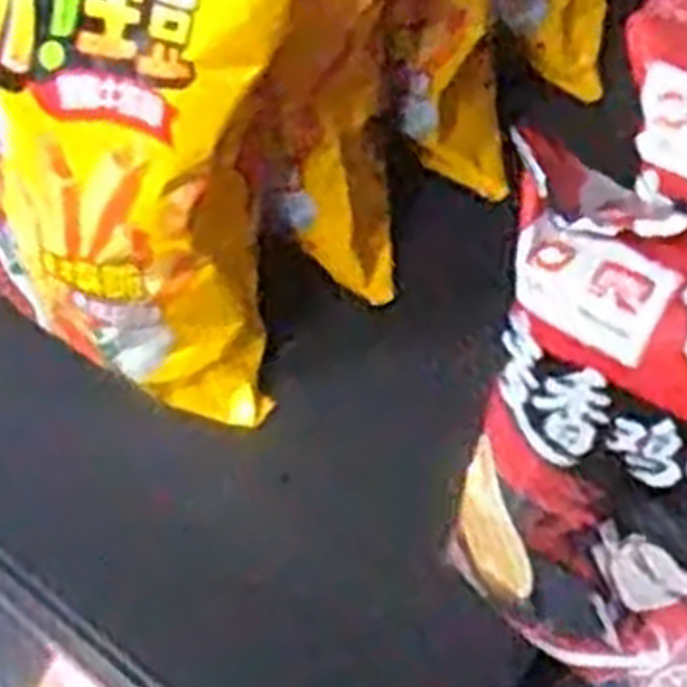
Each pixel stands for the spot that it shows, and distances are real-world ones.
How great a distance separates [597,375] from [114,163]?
0.170 meters

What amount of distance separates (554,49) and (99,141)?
0.204m

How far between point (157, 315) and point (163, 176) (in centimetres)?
5.8

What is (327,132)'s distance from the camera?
45.1 cm

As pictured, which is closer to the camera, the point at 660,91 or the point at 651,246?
the point at 651,246

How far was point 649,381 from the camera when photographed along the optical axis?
0.976 feet

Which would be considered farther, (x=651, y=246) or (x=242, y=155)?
(x=242, y=155)

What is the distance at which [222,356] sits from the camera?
471 millimetres

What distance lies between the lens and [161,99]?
1.285 feet

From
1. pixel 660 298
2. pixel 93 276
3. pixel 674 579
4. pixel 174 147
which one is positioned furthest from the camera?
pixel 93 276

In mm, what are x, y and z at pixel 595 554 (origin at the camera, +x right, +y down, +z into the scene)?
(61, 51, 337)

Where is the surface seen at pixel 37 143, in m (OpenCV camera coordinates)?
(-0.091, -0.060, 0.423)

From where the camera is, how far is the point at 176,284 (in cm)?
43.4

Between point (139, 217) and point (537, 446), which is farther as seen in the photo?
point (139, 217)

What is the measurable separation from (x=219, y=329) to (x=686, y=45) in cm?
18.3

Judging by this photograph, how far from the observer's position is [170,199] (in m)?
0.409

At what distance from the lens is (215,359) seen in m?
0.468

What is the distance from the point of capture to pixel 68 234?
17.08 inches

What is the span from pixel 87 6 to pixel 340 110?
90mm

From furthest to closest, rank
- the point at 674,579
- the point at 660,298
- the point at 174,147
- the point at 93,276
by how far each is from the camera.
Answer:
1. the point at 93,276
2. the point at 174,147
3. the point at 674,579
4. the point at 660,298

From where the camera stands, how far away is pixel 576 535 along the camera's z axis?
0.338 m

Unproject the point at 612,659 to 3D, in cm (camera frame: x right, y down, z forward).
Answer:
(6.7, 7.8, 35.0)
